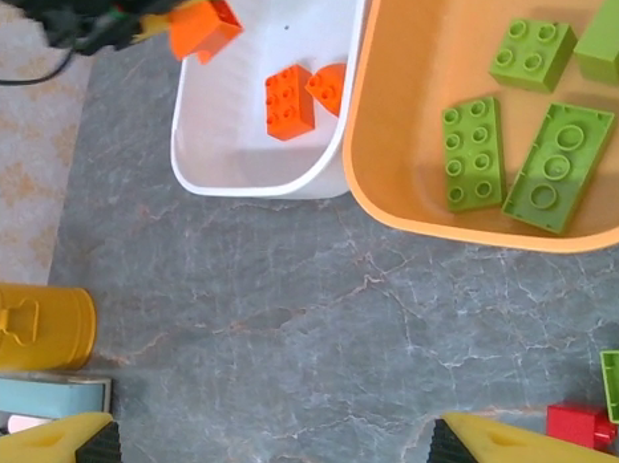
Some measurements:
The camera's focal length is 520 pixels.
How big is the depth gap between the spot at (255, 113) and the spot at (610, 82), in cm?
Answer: Roughly 16.0 centimetres.
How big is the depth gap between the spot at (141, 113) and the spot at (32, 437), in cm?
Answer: Roughly 47.1 centimetres.
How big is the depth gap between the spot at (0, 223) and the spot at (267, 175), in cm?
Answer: Roughly 21.8 centimetres.
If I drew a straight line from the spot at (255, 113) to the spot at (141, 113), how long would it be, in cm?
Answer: Somewhere around 17.7 centimetres.
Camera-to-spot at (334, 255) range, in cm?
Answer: 36.8 centimetres or so.
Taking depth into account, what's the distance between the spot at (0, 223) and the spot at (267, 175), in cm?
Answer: About 42.2 centimetres.
